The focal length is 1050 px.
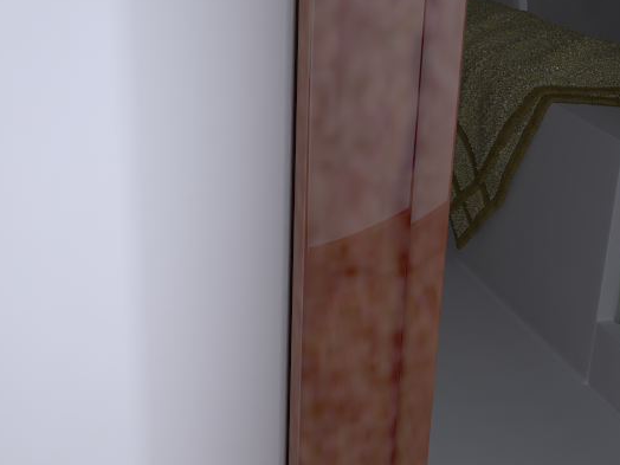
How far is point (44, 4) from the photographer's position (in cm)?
49

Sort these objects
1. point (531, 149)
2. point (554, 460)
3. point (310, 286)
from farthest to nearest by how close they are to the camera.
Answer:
1. point (531, 149)
2. point (554, 460)
3. point (310, 286)

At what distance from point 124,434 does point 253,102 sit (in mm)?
209

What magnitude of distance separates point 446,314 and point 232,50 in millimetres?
1645

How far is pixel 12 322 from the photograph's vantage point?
1.82 feet

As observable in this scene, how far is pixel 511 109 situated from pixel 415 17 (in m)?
1.53

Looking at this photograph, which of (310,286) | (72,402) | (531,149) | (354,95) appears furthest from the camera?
(531,149)

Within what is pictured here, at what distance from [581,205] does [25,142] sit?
1.48 metres

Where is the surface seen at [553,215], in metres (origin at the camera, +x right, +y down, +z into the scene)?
(0.44, -0.03, 1.95)

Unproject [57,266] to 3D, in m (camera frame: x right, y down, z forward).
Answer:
(-0.13, 0.02, 0.55)

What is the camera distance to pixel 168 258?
57 cm

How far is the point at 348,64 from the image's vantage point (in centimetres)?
50

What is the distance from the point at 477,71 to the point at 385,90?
5.40 ft

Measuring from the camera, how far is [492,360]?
77.6 inches

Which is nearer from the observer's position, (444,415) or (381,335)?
(381,335)

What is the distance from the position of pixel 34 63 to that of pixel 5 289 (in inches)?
4.9

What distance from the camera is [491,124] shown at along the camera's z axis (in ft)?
6.76

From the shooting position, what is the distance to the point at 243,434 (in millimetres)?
631

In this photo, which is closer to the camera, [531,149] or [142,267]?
[142,267]

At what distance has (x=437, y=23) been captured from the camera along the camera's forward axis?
1.67 feet

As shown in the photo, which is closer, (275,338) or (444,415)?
(275,338)

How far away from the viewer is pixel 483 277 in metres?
2.25

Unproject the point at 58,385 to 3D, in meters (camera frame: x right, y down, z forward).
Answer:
(-0.14, 0.09, 0.58)
